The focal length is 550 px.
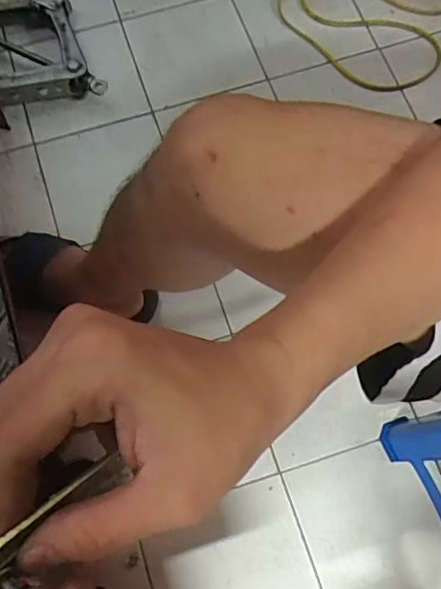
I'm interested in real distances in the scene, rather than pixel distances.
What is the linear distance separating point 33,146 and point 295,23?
484mm

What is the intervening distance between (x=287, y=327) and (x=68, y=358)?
0.095 metres

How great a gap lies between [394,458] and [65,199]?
0.595 m

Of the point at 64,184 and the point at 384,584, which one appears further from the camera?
the point at 64,184

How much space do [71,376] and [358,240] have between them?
150 mm

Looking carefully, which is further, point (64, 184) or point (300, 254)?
point (64, 184)

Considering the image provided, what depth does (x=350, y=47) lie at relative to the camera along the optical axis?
3.103 feet

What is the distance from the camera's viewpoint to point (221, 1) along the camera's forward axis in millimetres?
985

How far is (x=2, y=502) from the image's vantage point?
0.560 feet

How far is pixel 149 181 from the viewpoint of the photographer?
14.96 inches

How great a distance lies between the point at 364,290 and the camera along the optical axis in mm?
231

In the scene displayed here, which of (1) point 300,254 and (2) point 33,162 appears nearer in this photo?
(1) point 300,254

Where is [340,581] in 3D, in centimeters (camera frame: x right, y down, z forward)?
(14.9, 35.7, 66.9)

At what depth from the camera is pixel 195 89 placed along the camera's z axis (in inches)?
36.45

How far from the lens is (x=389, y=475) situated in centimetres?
71.4

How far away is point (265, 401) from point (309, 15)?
3.059 ft

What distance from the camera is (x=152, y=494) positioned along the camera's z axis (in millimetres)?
179

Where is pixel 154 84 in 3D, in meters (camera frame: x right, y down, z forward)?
(-0.106, -0.336, 0.905)

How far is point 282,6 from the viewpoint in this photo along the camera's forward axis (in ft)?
3.146

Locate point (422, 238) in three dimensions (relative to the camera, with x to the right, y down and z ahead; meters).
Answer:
(0.091, -0.025, 0.252)

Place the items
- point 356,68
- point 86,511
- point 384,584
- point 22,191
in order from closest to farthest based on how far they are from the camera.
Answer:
point 86,511
point 384,584
point 22,191
point 356,68

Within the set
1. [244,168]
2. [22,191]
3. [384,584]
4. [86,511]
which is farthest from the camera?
[22,191]

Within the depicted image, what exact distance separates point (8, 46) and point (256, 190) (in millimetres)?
751
